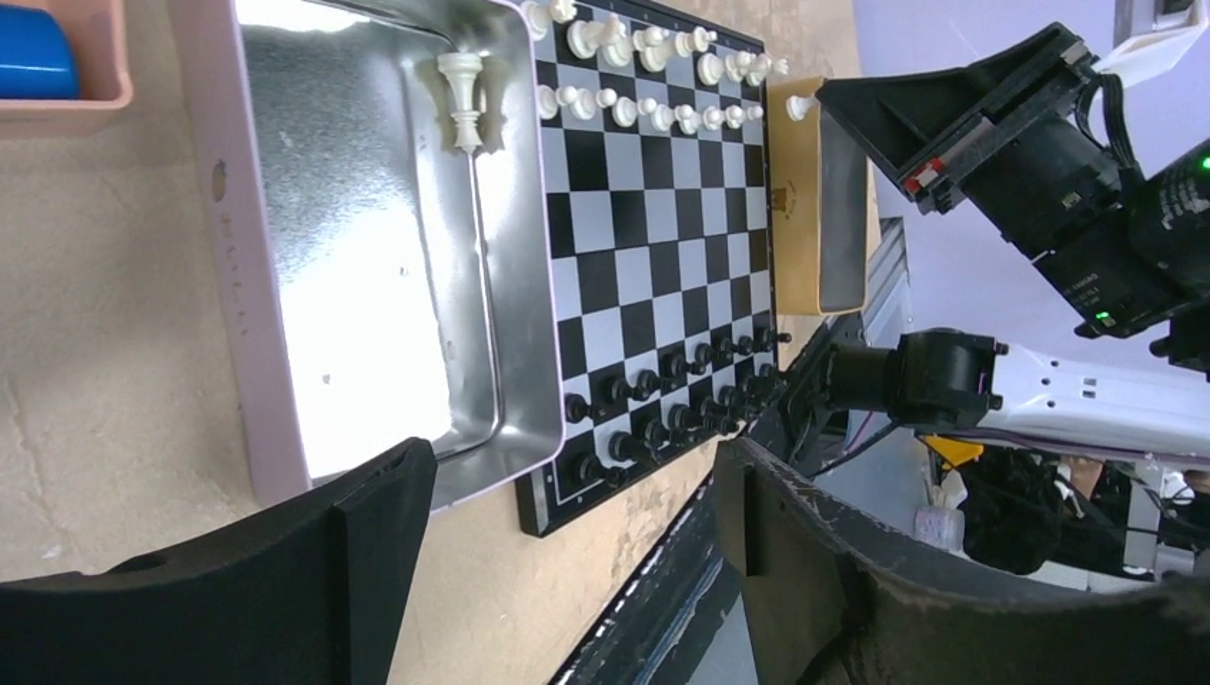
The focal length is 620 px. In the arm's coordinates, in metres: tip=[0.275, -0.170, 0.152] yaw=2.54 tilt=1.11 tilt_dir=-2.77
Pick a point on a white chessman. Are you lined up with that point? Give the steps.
White chessman: pixel (590, 34)
Going straight down, the gripper lands at: (325, 409)
Error right in the picture: about 0.117 m
Error up in the picture: about 0.182 m
Picture right, in the arm's axes = (cos(yaw), sin(yaw)) = (cos(2.54), sin(2.54)) = (-0.824, 0.566)
Picture up, in the arm's axes = (-sin(yaw), cos(yaw)) = (-0.566, -0.824)
Move = error right * picture right + error up * picture up = 0.117 * (-0.824, 0.566) + 0.182 * (-0.566, -0.824) = (-0.199, -0.084) m
Target = tip + move = (0.275, -0.170) + (-0.199, -0.084) = (0.076, -0.254) m
Distance to move = sqrt((-0.199)^2 + (-0.084)^2) = 0.216 m
Lined up (within 0.02 m)? 0.216 >= 0.02, so no
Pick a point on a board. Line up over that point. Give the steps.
Board: pixel (657, 196)
Going straight down, the gripper lands at: (325, 409)
Error right in the picture: about 0.192 m
Error up in the picture: about 0.117 m
Picture right, in the arm's axes = (cos(yaw), sin(yaw)) = (cos(2.54), sin(2.54)) = (-0.824, 0.566)
Picture up, in the arm's axes = (-sin(yaw), cos(yaw)) = (-0.566, -0.824)
Move = error right * picture right + error up * picture up = 0.192 * (-0.824, 0.566) + 0.117 * (-0.566, -0.824) = (-0.224, 0.012) m
Target = tip + move = (0.275, -0.170) + (-0.224, 0.012) = (0.051, -0.158) m
Distance to move = sqrt((-0.224)^2 + 0.012^2) = 0.224 m
Already lined up (within 0.02 m)? 0.224 >= 0.02, so no
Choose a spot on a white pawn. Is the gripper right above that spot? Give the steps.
White pawn: pixel (799, 103)
Going straight down, the gripper lands at: (325, 409)
Error right in the picture: about 0.342 m
Error up in the picture: about 0.214 m
Picture right, in the arm's axes = (cos(yaw), sin(yaw)) = (cos(2.54), sin(2.54)) = (-0.824, 0.566)
Picture up, in the arm's axes = (-sin(yaw), cos(yaw)) = (-0.566, -0.824)
Move = error right * picture right + error up * picture up = 0.342 * (-0.824, 0.566) + 0.214 * (-0.566, -0.824) = (-0.403, 0.017) m
Target = tip + move = (0.275, -0.170) + (-0.403, 0.017) = (-0.128, -0.153) m
Distance to move = sqrt((-0.403)^2 + 0.017^2) = 0.403 m
Lined up (within 0.02 m)? 0.403 >= 0.02, so no
